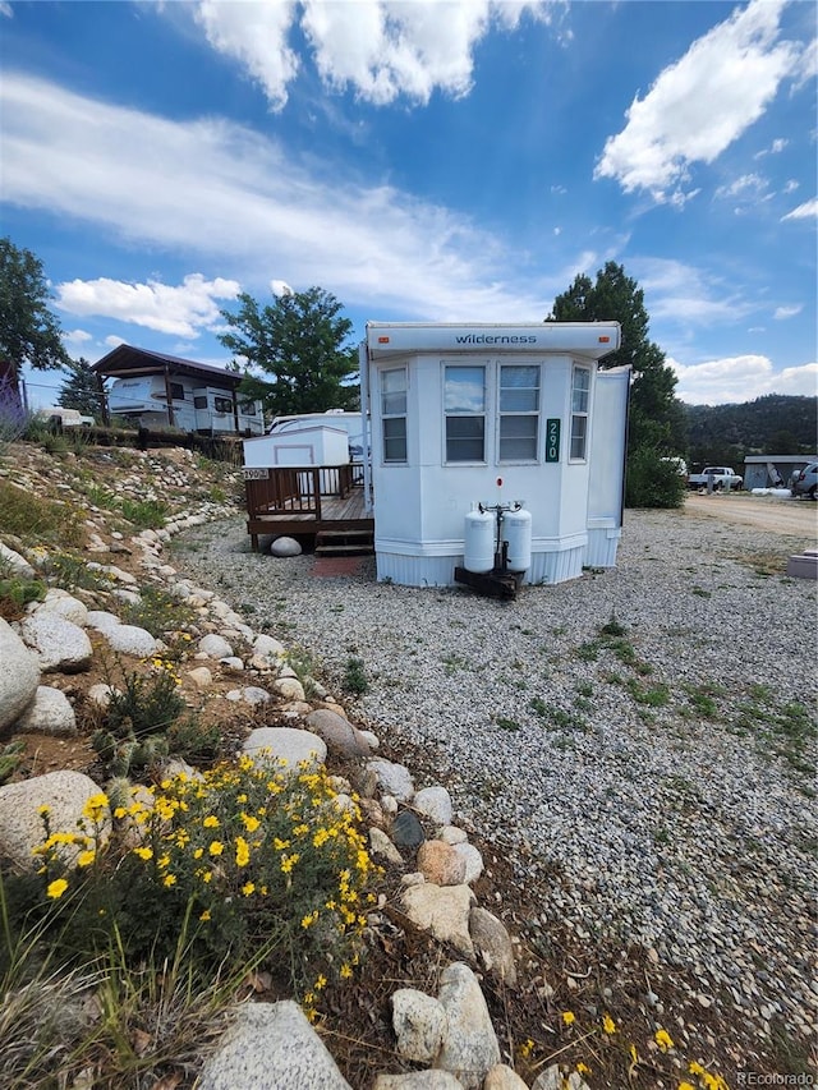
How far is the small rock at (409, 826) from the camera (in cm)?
232.8
